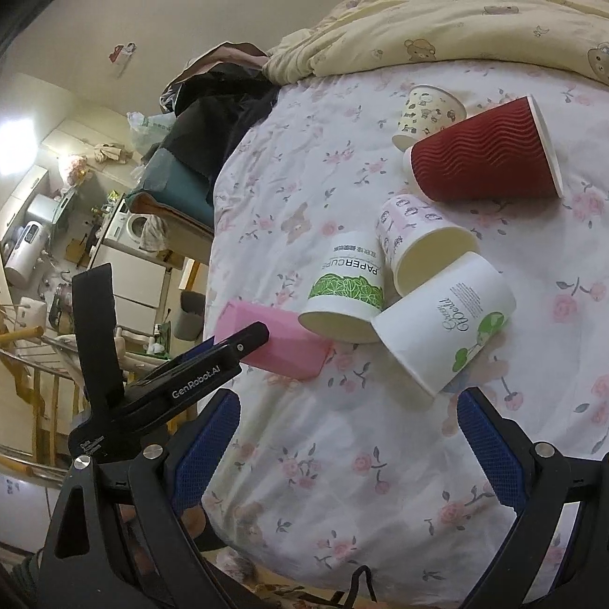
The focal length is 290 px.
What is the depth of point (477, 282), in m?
0.159
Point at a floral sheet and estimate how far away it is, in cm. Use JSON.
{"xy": [342, 470], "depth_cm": 22.5}
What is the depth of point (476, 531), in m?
0.135
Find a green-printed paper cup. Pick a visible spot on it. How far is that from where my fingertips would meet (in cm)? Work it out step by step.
Where the fingertips would meet: at (350, 391), depth: about 12.9 cm
Green-printed paper cup: at (345, 299), depth: about 21.3 cm
Ahead = object depth - fingertip depth = 21.3 - 12.9 = 8.4 cm
Right of the fingertips: about -0.3 cm
Down from the fingertips: about -4.6 cm
Distance = sqrt(ahead^2 + right^2 + down^2) = sqrt(8.4^2 + (-0.3)^2 + (-4.6)^2) = 9.6 cm
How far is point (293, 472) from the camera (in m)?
0.249
